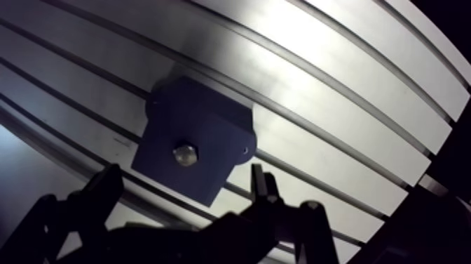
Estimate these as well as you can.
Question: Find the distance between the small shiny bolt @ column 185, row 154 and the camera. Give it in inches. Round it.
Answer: 8 inches

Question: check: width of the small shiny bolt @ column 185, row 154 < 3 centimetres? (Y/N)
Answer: Y

